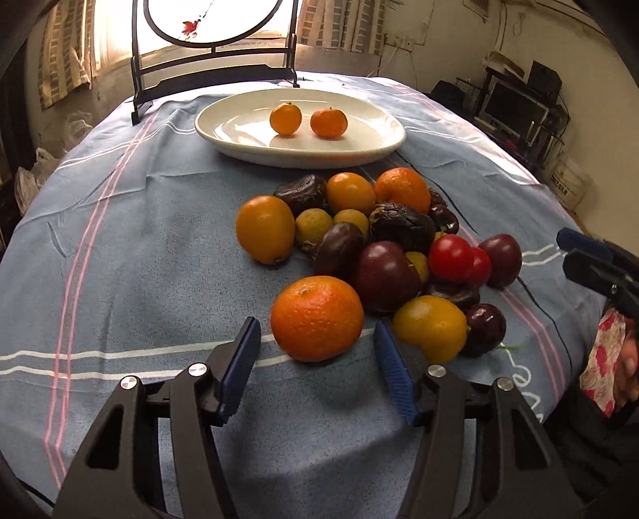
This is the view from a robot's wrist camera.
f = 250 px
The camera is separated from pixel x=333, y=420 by 9.3 cm.
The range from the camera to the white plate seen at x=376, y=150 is 20.1 cm.
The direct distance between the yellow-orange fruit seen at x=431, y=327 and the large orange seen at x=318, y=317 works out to 5.1 cm.
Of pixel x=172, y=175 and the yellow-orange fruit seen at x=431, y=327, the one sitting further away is pixel x=172, y=175.
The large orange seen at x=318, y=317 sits 9.8 cm from the camera.
